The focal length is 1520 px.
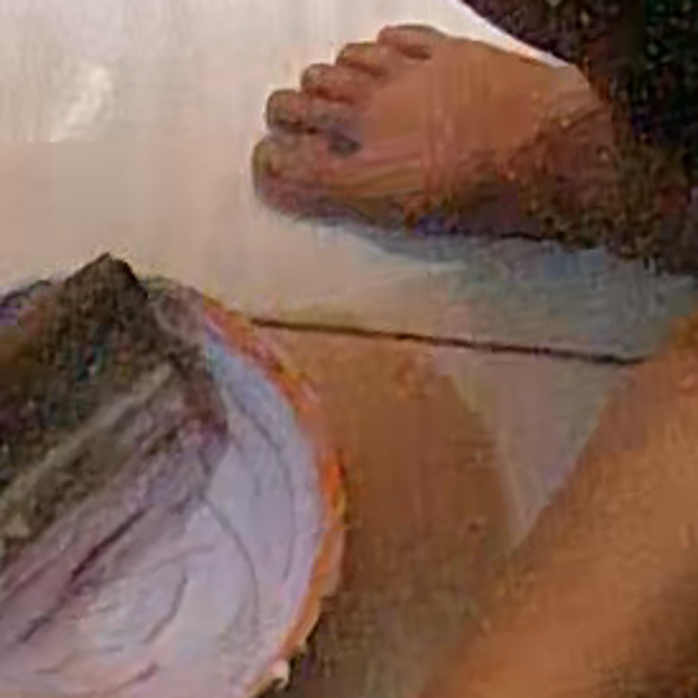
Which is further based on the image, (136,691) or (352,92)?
(352,92)

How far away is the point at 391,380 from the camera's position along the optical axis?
1.850 ft

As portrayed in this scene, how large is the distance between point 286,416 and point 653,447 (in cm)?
15.6

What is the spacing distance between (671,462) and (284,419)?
0.529 ft

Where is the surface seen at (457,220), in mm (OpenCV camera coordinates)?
(48, -58, 689)

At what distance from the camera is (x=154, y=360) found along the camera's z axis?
0.562m

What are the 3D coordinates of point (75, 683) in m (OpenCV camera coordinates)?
(-0.102, 0.125, 0.563)

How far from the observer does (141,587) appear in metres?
0.582

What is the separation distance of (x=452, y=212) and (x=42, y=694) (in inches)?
10.99

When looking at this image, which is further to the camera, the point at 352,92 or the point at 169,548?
the point at 352,92

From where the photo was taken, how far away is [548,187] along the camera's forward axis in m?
0.681

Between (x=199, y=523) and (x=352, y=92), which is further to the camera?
(x=352, y=92)

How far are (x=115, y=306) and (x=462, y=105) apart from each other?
0.205 m

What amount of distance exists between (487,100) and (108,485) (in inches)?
9.64

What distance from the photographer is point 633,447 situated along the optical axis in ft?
1.470

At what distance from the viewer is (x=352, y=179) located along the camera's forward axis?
2.209 feet

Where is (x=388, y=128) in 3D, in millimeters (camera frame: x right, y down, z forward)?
(17, -97, 671)

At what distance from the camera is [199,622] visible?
59.4 centimetres

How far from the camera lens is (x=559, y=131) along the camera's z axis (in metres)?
0.667

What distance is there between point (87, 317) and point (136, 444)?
0.056m

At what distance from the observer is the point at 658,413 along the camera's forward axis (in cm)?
45.0
